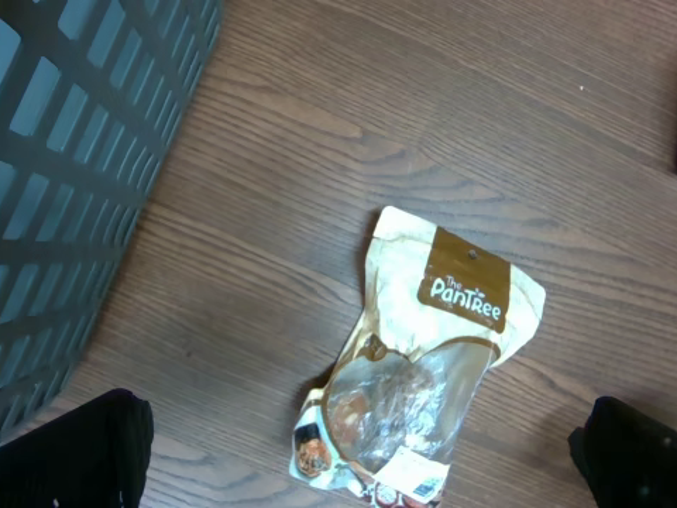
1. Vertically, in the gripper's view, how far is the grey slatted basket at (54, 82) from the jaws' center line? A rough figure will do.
6 cm up
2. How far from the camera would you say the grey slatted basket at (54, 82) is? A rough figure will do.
roughly 16 cm
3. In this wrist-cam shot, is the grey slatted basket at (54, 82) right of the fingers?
nope
